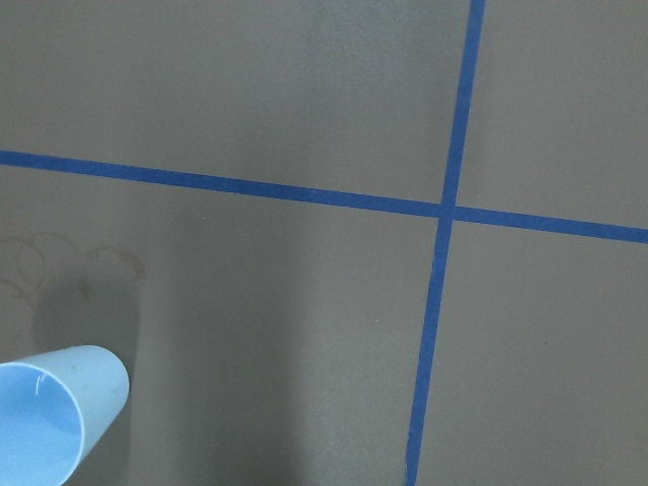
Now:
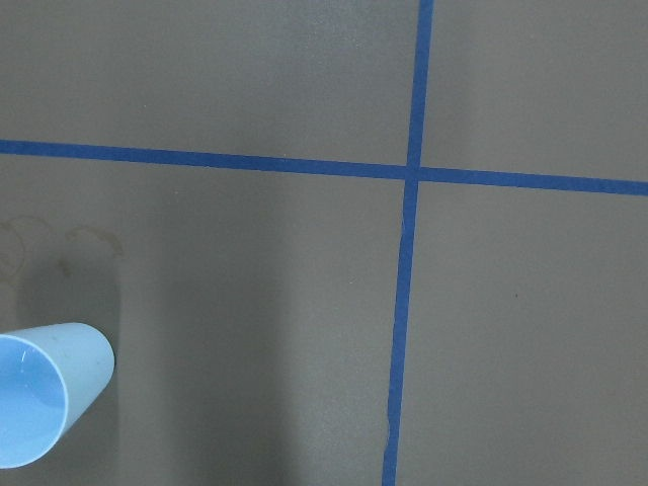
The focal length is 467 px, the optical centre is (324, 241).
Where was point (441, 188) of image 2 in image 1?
[476, 229]
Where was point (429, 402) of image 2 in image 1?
[450, 448]
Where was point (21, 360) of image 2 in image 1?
[36, 385]
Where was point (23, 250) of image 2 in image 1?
[44, 267]
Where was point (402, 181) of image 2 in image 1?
[435, 219]
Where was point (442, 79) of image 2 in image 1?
[484, 117]
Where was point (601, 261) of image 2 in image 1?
[637, 314]
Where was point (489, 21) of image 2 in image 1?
[535, 60]
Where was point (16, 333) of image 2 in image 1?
[33, 360]
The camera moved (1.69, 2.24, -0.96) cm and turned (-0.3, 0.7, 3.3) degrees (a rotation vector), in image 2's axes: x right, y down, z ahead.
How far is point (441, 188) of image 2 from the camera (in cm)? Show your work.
Same point in image 1: (476, 229)
Lens distortion: small
Without the rotation = (476, 229) rotated by (0.3, -0.7, -3.3) degrees = (469, 218)
Disparity in y = 218 − 188 = 30 px
Pixels from centre = 218 − 241 = -23 px
Depth = (focal length × move down − pixels from centre × move ahead) / disparity = (467 × 2.24 − (-23) × (-0.96)) / 30 = (1046.08 − 22.08) / 30 = 1024 / 30 = 34.1 cm
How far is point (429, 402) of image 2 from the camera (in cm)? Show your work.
Same point in image 1: (450, 448)
Lens distortion: small
Without the rotation = (450, 448) rotated by (0.3, -0.7, -3.3) degrees = (455, 437)
Disparity in y = 437 − 402 = 35 px
Pixels from centre = 437 − 241 = 196 px
Depth = (focal length × move down − pixels from centre × move ahead) / disparity = (467 × 2.24 − 196 × (-0.96)) / 35 = (1046.08 − (-188.16)) / 35 = 1234.24 / 35 = 35.3 cm
